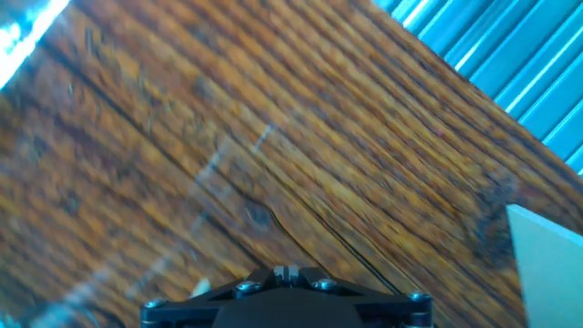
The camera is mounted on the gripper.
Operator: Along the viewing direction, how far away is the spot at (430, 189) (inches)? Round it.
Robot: about 20in
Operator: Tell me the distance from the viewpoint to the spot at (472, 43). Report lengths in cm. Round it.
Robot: about 48cm
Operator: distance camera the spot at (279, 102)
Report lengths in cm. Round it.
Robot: about 49cm
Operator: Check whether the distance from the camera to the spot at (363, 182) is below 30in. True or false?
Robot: true
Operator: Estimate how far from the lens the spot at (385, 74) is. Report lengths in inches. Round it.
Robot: about 19in
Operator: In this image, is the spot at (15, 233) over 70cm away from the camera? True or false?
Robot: false
